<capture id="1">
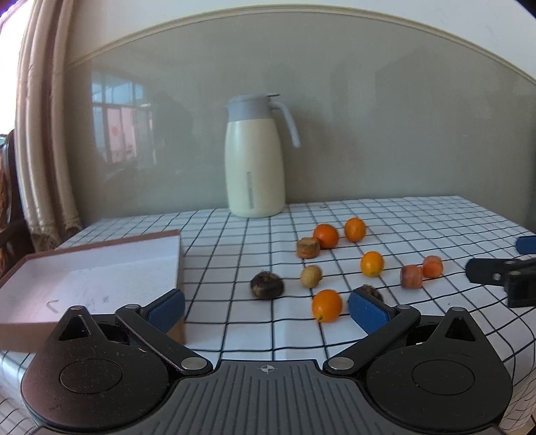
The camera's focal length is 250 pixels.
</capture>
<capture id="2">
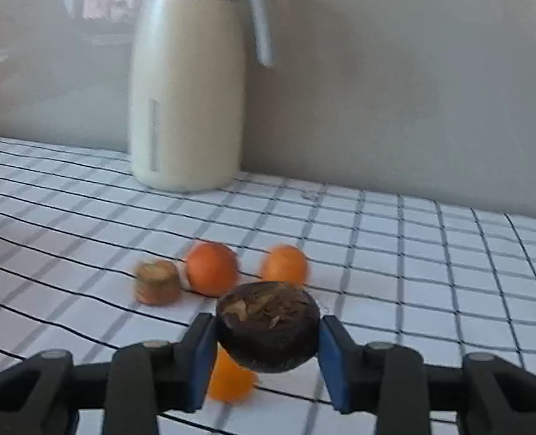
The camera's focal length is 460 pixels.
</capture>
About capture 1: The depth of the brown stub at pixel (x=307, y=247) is 36.1 cm.
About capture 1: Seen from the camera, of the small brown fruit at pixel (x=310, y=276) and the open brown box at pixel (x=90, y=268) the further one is the open brown box.
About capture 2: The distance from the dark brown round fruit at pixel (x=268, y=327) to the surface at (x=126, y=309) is 21.4 cm.
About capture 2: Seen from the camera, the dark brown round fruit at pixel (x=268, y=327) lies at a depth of 13.5 cm.
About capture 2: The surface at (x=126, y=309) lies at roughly 32.0 cm from the camera.
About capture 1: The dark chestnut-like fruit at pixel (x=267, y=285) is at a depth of 27.7 cm.
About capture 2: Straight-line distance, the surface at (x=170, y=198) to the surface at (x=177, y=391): 42.9 cm.
